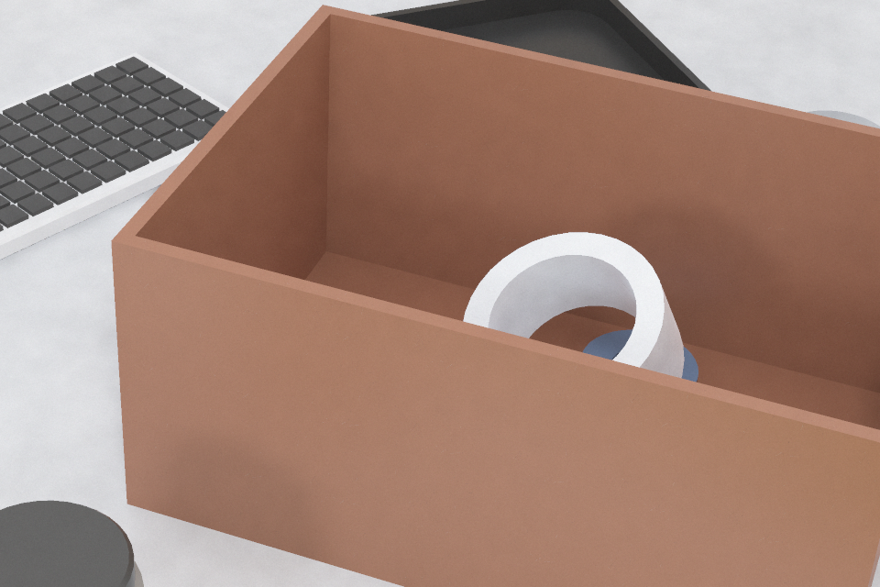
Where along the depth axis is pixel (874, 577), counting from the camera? 1.038 m
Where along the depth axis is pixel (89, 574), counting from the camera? 0.822 m
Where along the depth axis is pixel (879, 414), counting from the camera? 1.141 m
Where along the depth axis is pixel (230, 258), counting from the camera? 1.088 m
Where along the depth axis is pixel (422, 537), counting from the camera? 0.991 m
